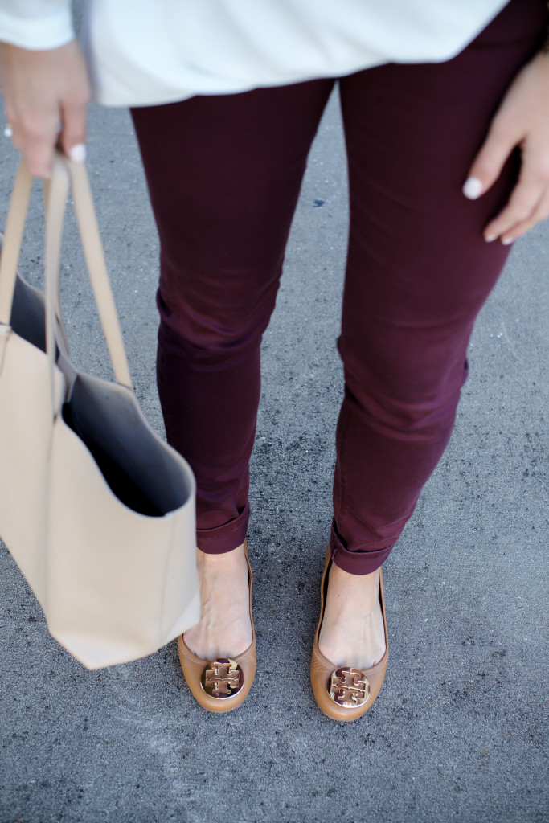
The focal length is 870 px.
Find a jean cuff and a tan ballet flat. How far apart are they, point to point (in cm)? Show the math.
Jean cuff: at (356, 556), depth ≈ 105.6 cm
Tan ballet flat: at (345, 680), depth ≈ 105.7 cm
Difference across the image ≈ 15.0 cm
Depth difference = 105.7 − 105.6 = 0.1 cm
Straight-line distance = √(difference across the image² + depth difference²) = √(15.0² + 0.1²) = 15.0 cm
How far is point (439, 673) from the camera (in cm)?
111.7
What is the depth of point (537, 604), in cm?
119.4
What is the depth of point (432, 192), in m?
0.71
